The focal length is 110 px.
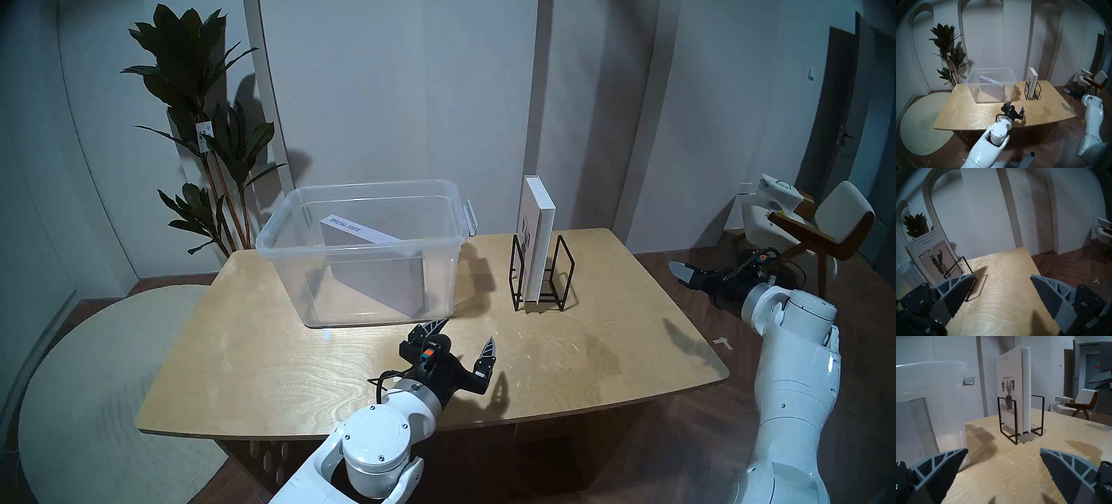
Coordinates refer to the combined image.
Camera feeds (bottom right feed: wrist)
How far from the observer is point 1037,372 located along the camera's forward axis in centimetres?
198.4

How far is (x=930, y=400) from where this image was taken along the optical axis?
169mm

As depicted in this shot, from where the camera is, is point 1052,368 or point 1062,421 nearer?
point 1062,421

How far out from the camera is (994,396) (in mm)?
1793

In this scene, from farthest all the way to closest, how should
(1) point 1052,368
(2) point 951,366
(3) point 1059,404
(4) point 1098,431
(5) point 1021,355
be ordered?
(1) point 1052,368 → (3) point 1059,404 → (4) point 1098,431 → (5) point 1021,355 → (2) point 951,366

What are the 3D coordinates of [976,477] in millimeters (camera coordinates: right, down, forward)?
(-61, 126, 228)

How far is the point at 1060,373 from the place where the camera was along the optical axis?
2843 mm

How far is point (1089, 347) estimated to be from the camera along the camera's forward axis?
3969 millimetres

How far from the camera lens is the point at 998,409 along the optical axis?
1.344ft

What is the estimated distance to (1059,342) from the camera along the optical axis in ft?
8.452

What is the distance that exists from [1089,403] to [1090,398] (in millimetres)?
106

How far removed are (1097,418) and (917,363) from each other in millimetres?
3579

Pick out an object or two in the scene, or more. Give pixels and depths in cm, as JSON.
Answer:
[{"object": "white book", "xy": [1010, 395], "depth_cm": 34.3}]

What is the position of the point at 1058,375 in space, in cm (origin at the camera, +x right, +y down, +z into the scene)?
(149.4, -121.5, 280.7)

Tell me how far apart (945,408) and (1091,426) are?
549mm

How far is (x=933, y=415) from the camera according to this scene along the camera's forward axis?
0.179 m

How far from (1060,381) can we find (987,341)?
230.5 centimetres

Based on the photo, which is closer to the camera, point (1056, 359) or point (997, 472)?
point (997, 472)
